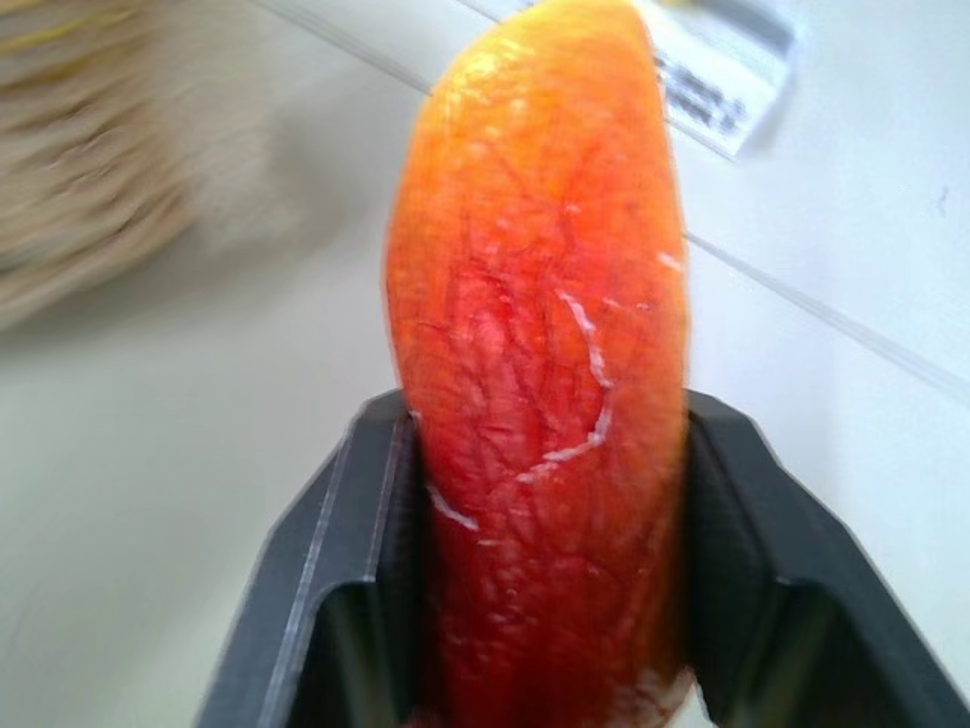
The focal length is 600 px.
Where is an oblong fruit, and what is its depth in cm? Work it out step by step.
Location: (537, 299)
Endpoints: (397, 367), (684, 361)
Size in the image = √((684 - 397)² + (367 - 361)²) = 287 px
Actual size ≈ 3.2 cm
Distance from the camera = focal length · actual size / size in the image = 600 · 3.2 / 287 = 6.7 cm
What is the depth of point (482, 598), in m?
0.062
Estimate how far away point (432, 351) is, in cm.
6.6
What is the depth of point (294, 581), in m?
0.057
